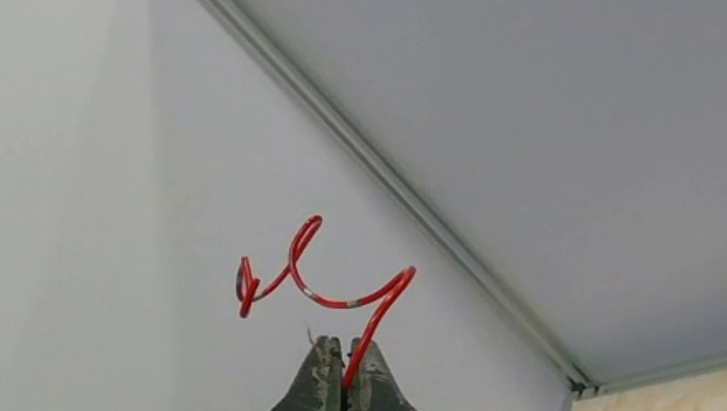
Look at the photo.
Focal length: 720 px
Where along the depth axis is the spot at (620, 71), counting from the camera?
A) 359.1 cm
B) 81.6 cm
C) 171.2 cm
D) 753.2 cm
B
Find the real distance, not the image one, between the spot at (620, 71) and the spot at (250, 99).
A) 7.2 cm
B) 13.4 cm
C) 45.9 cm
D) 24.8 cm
C
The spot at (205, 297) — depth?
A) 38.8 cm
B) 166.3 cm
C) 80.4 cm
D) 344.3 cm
C
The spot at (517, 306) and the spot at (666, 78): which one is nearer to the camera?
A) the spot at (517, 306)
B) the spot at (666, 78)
B
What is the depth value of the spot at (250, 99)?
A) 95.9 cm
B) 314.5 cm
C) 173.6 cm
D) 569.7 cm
A
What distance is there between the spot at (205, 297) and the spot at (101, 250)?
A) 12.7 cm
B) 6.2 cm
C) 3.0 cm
A
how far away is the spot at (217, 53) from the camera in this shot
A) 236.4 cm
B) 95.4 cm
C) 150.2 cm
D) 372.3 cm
B
